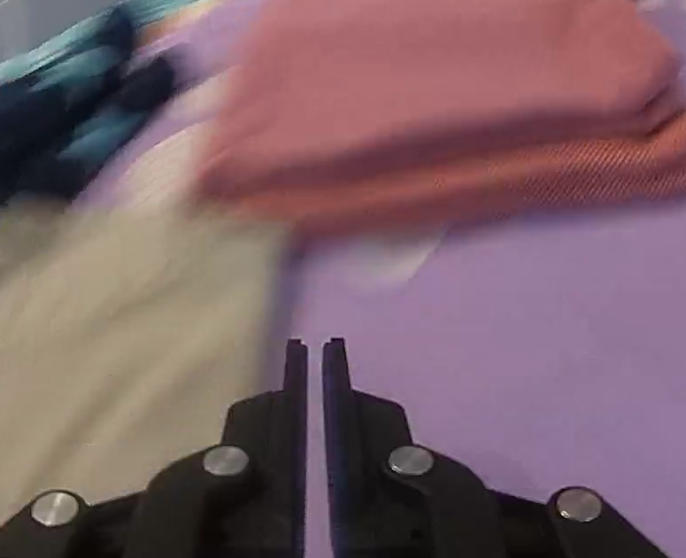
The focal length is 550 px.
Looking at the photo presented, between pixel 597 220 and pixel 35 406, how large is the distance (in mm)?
224

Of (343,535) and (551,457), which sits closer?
(343,535)

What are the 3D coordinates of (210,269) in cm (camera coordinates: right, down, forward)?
(-5.0, -0.3, 20.4)

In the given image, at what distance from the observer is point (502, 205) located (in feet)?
0.553

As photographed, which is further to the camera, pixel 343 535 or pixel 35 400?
pixel 35 400

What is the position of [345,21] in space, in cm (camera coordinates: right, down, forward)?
(0.2, -11.7, 22.9)

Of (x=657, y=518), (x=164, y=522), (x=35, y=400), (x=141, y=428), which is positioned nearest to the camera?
(x=164, y=522)

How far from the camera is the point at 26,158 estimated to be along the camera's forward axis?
10.72 inches

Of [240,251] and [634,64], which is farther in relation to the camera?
[240,251]

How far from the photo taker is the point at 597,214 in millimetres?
159

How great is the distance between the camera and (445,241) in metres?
0.176

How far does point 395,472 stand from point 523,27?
0.169 m

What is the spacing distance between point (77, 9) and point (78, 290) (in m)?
0.651

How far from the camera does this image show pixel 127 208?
25.3 cm

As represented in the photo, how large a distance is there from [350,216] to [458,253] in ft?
0.126

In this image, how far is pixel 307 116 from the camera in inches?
7.51

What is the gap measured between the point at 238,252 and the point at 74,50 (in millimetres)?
231

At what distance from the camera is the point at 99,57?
1.037 ft

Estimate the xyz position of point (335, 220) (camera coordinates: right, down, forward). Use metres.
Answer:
(-0.002, -0.020, 0.184)

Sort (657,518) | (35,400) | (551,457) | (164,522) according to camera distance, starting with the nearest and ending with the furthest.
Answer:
1. (164,522)
2. (657,518)
3. (551,457)
4. (35,400)

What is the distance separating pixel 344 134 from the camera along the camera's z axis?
17.8 centimetres

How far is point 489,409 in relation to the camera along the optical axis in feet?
0.456

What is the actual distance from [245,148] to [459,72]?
3.20 inches
